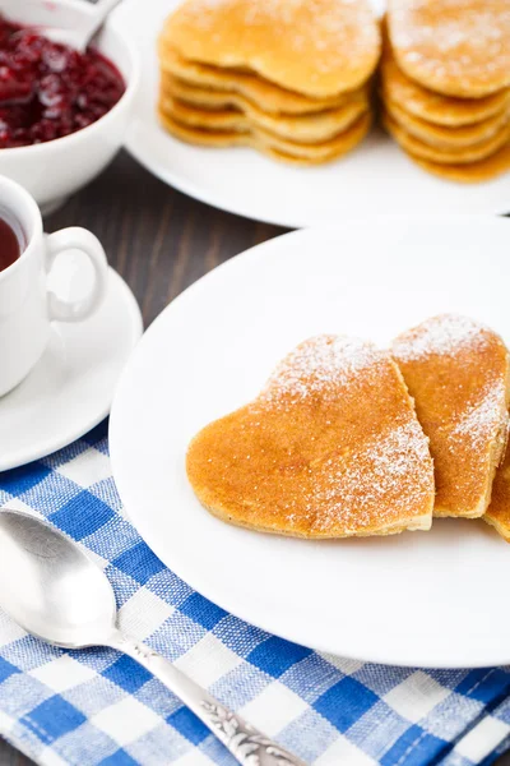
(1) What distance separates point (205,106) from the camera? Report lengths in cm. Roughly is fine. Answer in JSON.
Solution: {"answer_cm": 76}
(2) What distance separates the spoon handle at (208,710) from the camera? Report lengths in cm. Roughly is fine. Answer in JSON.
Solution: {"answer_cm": 48}
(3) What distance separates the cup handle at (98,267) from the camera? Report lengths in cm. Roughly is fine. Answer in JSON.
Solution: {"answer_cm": 61}
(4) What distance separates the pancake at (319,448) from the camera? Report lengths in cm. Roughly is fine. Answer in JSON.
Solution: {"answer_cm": 53}
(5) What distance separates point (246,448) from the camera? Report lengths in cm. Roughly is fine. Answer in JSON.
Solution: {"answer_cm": 54}
